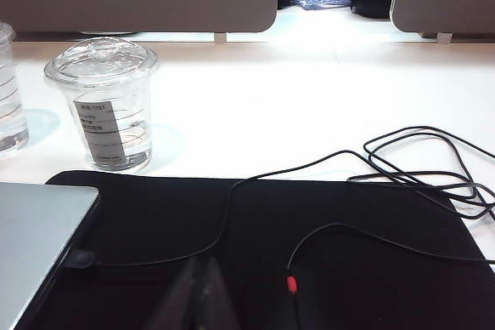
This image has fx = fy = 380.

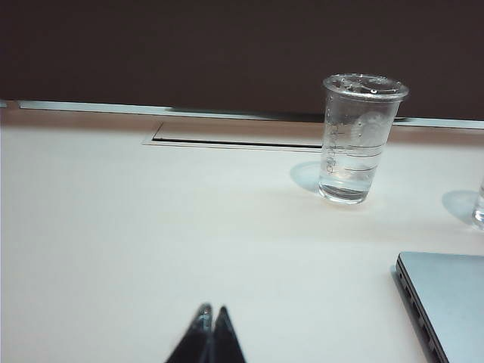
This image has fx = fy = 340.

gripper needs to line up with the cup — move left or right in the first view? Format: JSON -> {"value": "left"}
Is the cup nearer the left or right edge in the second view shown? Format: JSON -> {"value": "right"}
